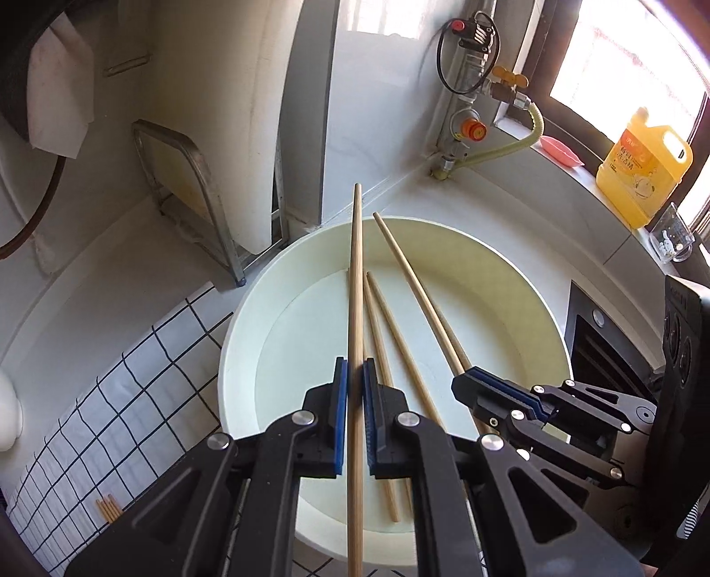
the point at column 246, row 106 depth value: 5 inches
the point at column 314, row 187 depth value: 10 inches
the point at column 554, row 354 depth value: 8 inches
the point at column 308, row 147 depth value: 8 inches
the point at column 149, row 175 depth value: 11 inches
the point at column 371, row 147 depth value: 10 inches
